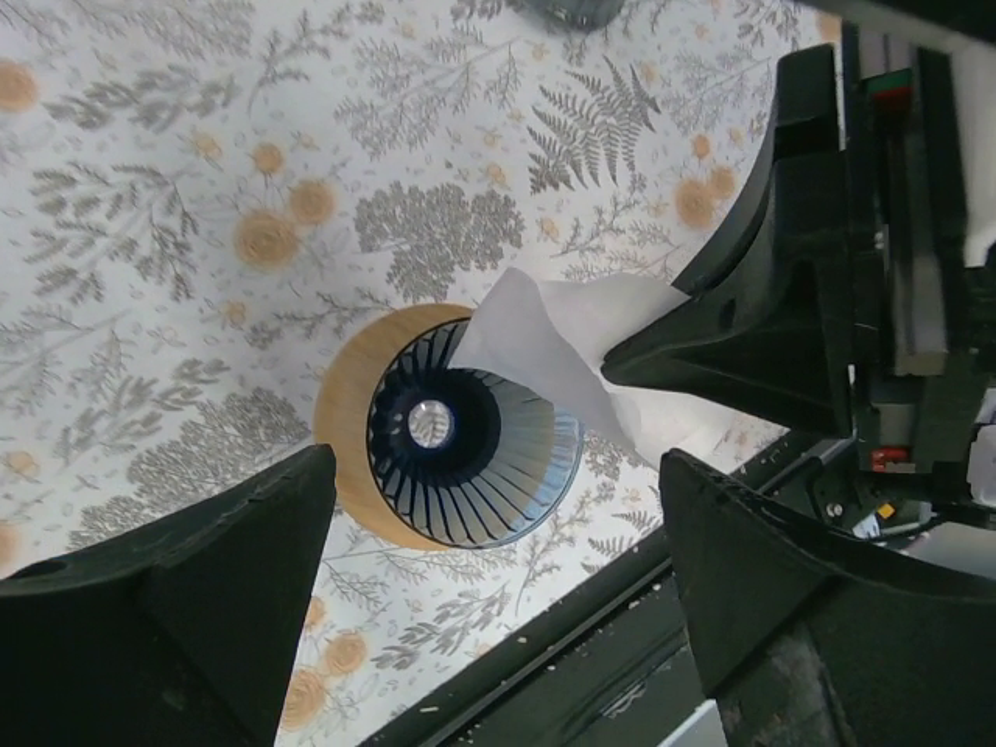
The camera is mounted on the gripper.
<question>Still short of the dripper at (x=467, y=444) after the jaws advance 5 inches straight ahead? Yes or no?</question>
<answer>No</answer>
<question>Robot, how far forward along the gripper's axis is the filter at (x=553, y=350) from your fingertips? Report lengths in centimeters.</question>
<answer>5.4 centimeters</answer>
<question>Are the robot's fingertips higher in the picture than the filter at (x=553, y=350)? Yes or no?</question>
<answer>No</answer>
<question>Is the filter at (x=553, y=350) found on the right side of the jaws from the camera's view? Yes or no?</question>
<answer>Yes</answer>
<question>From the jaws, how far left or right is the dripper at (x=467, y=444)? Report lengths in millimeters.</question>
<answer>15 millimeters to the left</answer>
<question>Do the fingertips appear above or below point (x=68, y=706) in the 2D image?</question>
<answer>Above</answer>
